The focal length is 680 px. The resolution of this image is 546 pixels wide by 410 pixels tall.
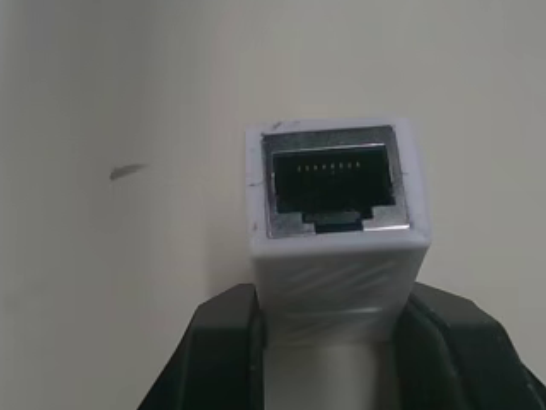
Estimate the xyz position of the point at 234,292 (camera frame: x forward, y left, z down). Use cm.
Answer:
(9.2, 0.5, 1.2)

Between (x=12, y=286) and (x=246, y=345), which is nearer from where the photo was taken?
(x=246, y=345)

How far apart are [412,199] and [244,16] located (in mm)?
80

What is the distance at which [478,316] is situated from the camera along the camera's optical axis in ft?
0.264

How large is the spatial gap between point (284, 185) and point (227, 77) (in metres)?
0.059

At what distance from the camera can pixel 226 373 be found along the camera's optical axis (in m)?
0.073

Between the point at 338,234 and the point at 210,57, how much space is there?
0.073 meters

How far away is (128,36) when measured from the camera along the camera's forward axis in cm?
14.3

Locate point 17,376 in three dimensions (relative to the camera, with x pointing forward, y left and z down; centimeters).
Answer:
(10.3, 4.0, 2.7)

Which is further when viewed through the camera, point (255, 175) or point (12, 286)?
point (12, 286)

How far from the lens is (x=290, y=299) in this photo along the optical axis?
8.7 centimetres

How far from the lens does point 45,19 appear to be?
0.147 metres

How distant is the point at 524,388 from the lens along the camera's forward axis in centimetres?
6.7

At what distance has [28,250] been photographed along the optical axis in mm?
114

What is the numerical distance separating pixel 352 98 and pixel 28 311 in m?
0.071

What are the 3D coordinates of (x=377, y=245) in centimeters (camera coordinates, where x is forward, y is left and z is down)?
(7.7, -1.2, 0.5)

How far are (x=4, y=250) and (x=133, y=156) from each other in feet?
0.092

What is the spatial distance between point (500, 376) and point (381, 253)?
19mm

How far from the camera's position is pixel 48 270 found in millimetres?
112

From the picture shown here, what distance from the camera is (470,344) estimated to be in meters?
0.074
